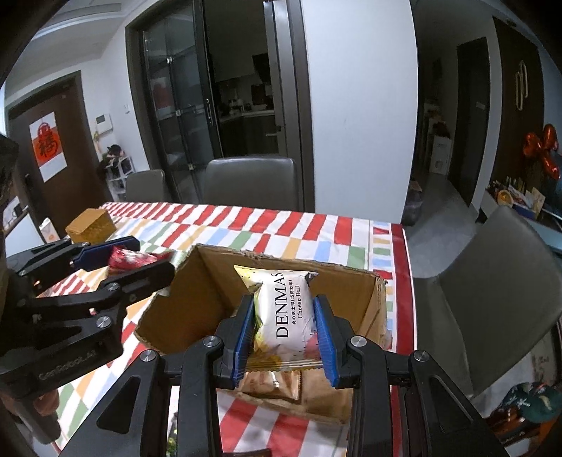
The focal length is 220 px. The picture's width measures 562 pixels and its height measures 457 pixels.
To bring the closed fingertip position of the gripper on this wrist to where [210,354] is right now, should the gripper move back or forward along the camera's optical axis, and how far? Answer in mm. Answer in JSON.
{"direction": "back", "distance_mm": 61}

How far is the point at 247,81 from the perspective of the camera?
290.3 centimetres

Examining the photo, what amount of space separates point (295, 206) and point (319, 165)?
2.219 feet

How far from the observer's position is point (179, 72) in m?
1.145

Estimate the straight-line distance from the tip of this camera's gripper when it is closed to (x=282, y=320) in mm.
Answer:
33

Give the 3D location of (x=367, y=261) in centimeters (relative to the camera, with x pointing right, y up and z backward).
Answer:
(17.3, -4.0, -42.4)

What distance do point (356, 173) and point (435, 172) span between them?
2417mm

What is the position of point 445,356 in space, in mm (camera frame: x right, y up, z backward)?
(464, -328, -429)

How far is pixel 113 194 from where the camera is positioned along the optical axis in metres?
1.833

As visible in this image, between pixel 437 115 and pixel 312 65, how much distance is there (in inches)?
114.34

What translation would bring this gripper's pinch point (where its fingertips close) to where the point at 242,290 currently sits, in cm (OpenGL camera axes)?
(-6.0, -3.2, -17.1)

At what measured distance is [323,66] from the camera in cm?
84.9

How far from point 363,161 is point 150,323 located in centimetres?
125.2

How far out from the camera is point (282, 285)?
106 millimetres

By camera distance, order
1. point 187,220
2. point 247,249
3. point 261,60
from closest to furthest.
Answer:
1. point 247,249
2. point 187,220
3. point 261,60

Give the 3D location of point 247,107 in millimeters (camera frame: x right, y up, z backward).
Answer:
(-639, 2357, -3230)

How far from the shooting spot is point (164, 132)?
5.099ft

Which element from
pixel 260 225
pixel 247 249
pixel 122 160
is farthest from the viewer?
pixel 122 160

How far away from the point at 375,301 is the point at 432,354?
479mm

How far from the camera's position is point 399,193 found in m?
1.176

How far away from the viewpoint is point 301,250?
1.554 feet

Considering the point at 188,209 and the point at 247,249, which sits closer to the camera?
the point at 247,249

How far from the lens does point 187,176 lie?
1.802m

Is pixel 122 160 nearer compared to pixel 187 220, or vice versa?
pixel 187 220

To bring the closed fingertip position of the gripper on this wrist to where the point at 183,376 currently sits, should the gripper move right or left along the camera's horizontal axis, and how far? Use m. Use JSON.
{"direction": "left", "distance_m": 0.034}

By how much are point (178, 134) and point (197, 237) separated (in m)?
1.503
